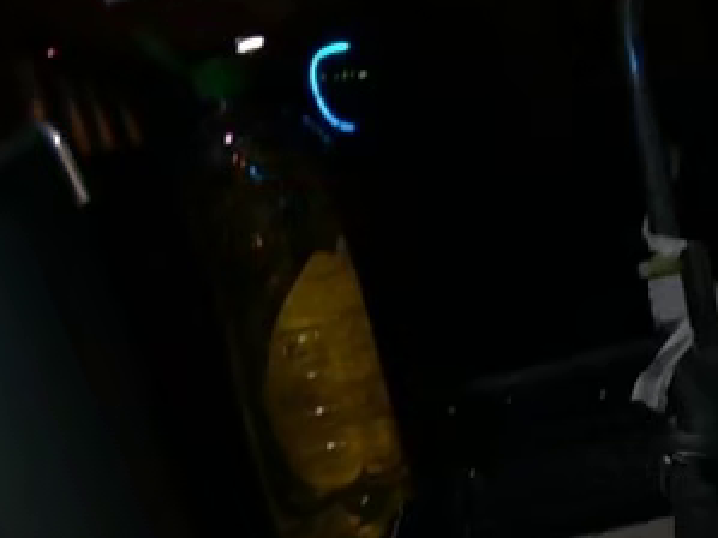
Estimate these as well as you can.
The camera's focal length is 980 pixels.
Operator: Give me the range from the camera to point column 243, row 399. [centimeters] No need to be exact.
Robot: 53 cm
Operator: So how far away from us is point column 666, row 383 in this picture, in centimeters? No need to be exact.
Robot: 45 cm
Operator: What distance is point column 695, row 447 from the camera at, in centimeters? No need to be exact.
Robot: 49 cm
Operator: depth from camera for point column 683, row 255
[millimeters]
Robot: 441 mm
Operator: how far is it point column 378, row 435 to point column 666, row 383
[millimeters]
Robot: 155 mm
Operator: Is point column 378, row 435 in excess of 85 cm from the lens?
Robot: no
